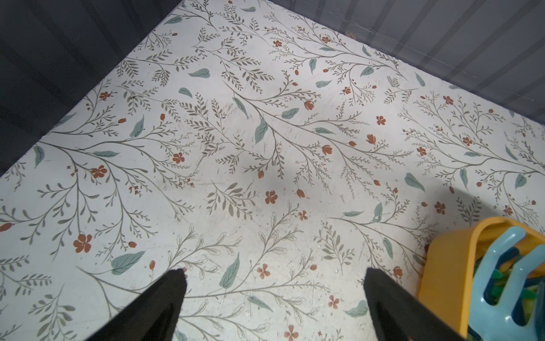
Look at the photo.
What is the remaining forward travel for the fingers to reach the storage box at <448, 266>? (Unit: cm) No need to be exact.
7
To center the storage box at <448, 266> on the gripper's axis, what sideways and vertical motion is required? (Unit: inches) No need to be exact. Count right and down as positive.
7, 3
